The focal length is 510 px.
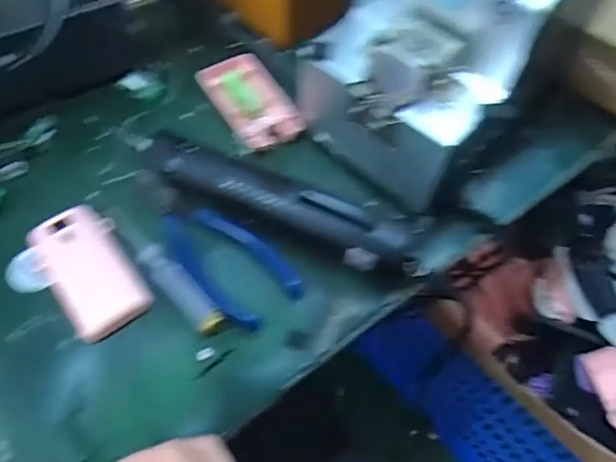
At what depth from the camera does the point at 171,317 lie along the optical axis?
1.061 ft

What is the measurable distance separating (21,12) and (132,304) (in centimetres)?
22.0

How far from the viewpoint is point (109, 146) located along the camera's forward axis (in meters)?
0.393

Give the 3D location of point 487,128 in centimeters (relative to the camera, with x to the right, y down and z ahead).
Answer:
(12.1, -6.9, 34.6)

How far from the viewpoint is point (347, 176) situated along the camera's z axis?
0.387 meters

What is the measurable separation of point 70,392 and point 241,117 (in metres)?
0.228

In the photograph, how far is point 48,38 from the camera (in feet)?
1.157

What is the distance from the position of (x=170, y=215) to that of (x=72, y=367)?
0.117 m

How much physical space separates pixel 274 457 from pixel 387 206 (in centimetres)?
72.7

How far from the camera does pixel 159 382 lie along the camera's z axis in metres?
0.303

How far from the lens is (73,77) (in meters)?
0.406

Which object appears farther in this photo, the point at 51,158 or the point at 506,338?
the point at 506,338

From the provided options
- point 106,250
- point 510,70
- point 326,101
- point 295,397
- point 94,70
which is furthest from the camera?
point 295,397

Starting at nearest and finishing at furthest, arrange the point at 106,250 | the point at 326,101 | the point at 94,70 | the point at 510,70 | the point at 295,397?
the point at 510,70
the point at 106,250
the point at 326,101
the point at 94,70
the point at 295,397

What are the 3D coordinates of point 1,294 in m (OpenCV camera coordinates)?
(-0.205, 0.043, 0.330)

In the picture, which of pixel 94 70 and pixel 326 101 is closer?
pixel 326 101

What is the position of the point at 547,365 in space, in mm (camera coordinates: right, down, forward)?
(289, 163, 621)

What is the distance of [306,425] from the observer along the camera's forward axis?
3.161 feet

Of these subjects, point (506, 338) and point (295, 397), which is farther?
point (295, 397)

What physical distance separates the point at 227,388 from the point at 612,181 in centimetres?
69.2

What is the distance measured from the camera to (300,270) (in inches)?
13.58

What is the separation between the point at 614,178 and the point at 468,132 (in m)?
0.576

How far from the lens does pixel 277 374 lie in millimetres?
317
